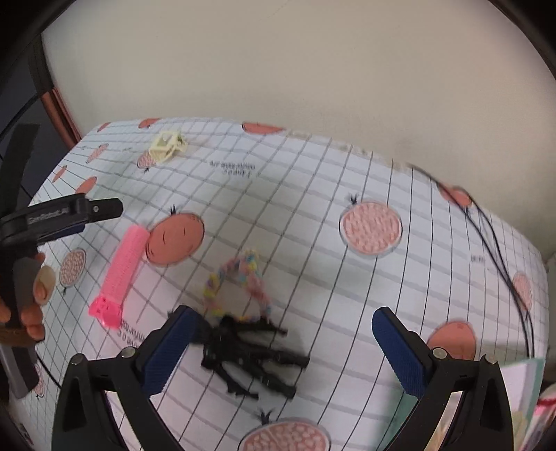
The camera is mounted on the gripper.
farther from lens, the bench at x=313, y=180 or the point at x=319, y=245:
The bench at x=313, y=180.
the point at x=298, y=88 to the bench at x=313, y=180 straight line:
16.6 cm.
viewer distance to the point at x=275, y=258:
18.3 cm.
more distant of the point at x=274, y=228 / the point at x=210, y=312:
The point at x=274, y=228.
